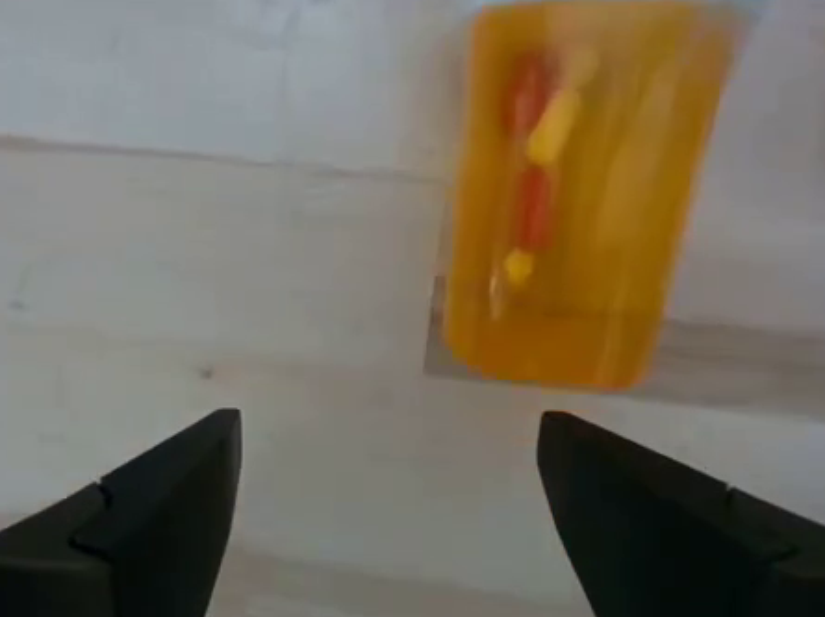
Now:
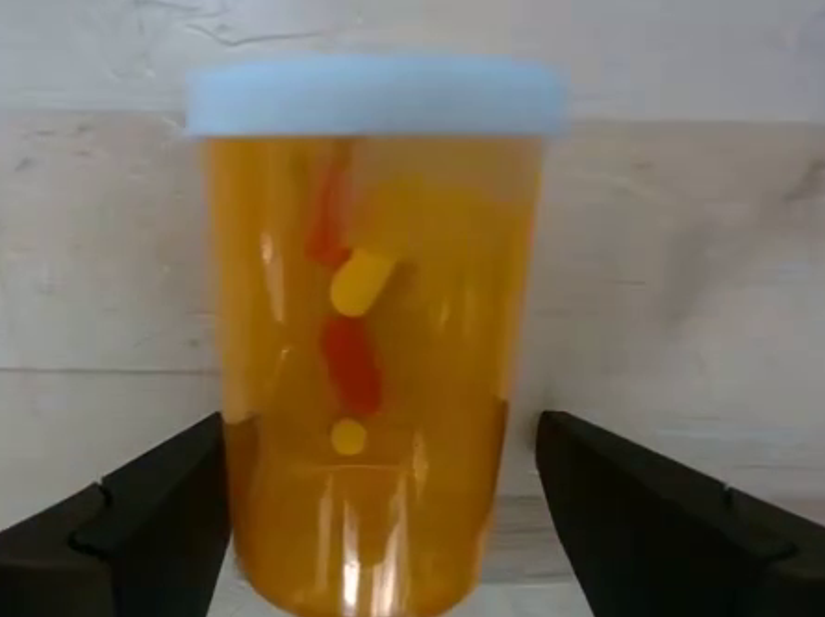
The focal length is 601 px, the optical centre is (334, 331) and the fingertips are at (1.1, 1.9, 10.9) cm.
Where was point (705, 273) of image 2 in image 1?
out of view
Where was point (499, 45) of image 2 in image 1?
out of view
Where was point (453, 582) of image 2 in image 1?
[626, 366]
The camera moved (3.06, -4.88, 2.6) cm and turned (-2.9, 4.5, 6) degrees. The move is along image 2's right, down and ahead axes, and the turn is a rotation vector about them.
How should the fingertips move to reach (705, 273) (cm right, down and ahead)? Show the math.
Same point in image 1: out of view, so can't triangulate
Depth ≈ 10.3 cm
Right of the camera = (x - centre x) · depth / focal length = (705 - 334) · 10.3 / 601 = 6.4 cm
Down from the camera = (y - centre y) · depth / focal length = (273 - 331) · 10.3 / 601 = -1.0 cm
From the fingertips = (right, down, depth) - fingertips = (6.4, -1.0, 10.3) - (1.1, 1.9, 10.9) = (5.3, -2.9, -0.6) cm
Between the fingers? no
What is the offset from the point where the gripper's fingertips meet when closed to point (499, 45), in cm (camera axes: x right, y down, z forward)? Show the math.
Same point in image 1: out of view, so can't triangulate
Depth ≈ 9.2 cm
Right of the camera = (x - centre x) · depth / focal length = (499 - 334) · 9.2 / 601 = 2.5 cm
Down from the camera = (y - centre y) · depth / focal length = (45 - 331) · 9.2 / 601 = -4.4 cm
From the fingertips = (right, down, depth) - fingertips = (2.5, -4.4, 9.2) - (1.1, 1.9, 10.9) = (1.4, -6.3, -1.7) cm
Between the fingers? no
